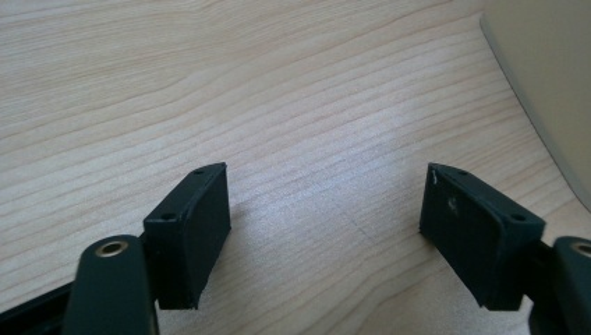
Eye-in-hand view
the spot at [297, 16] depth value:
6 in.
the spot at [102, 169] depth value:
5 in.
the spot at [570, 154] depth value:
5 in.
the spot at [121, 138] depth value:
5 in.
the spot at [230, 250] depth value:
4 in.
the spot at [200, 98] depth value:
5 in.
